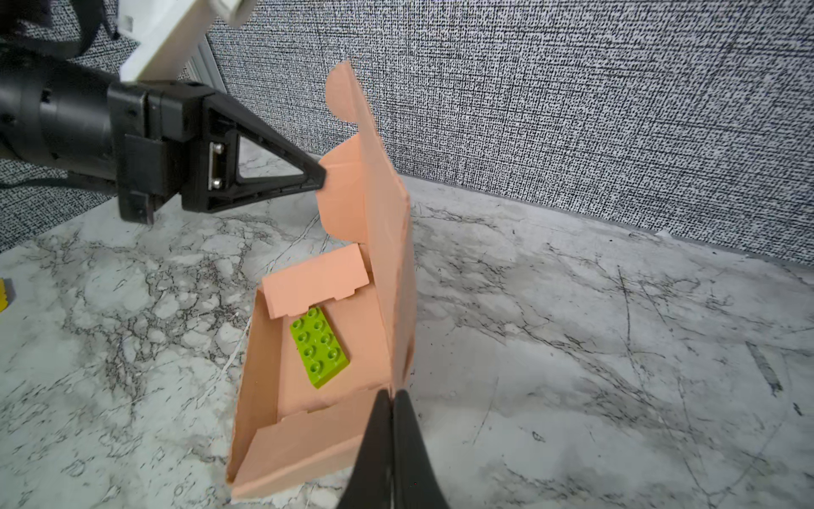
Input: What is the true length of the small green brick located at (319,348), not its size in pixels? (Unit: centimetres) Leave out the unit.
Output: 5.8
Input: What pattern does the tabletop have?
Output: Grey and white marbling
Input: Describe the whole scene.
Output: An open peach-coloured cardboard box sits on a grey-and-white marbled surface with a green toy brick inside it. A black robot gripper reaches in from the left beside the raised lid, and the tips of another dark gripper show at the bottom edge. Behind them is a speckled black-and-white fabric-like panel.
Input: Does the small green brick located at (319,348) fit in 2 cm of space side to side?
Output: No
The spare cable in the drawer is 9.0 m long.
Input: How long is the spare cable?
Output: The spare cable is 9.0 m long.
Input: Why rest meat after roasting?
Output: Resting lets the juices settle so the meat stays moist when it's cut.
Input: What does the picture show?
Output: Robot grippers are around an open peach box holding a green toy brick on a marbled surface.
